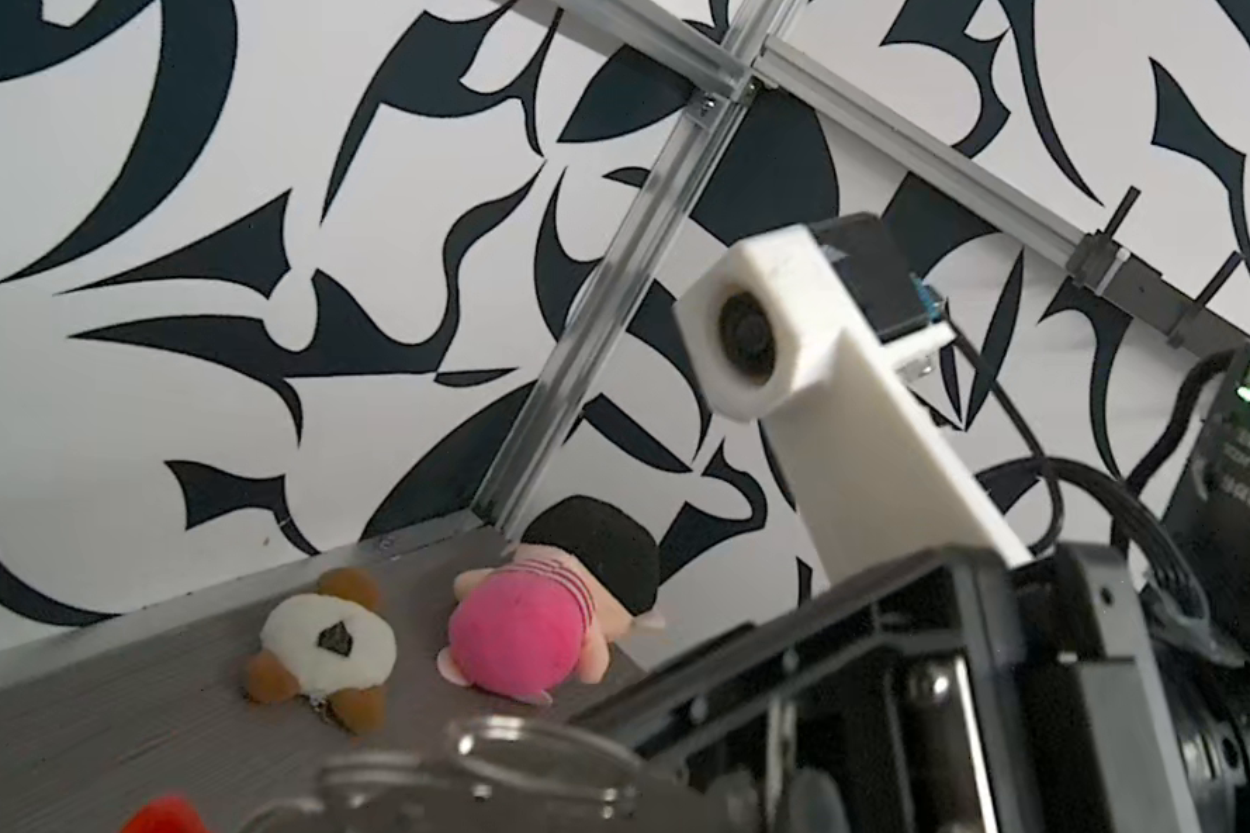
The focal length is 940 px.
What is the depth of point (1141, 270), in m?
0.68
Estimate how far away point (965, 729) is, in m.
0.14
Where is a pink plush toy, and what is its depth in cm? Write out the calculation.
Pixel: (544, 612)
Endpoints: (456, 683), (650, 537)
Span in the image = √((650 - 456)² + (683 - 537)²) = 243 px
True span ≈ 17.3 cm
Depth = focal length × true span / span in the image = 940 × 17.3 / 243 = 66.9 cm
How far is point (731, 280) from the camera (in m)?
0.21
